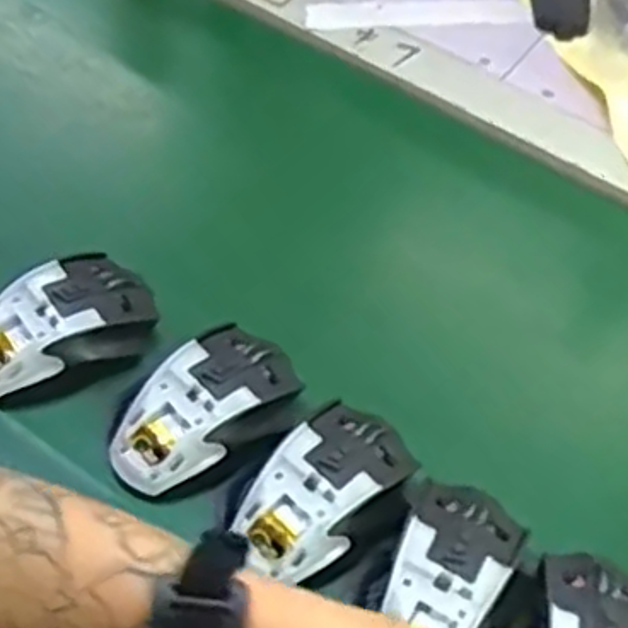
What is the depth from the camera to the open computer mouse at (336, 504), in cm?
52.9
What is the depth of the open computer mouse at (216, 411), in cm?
55.7
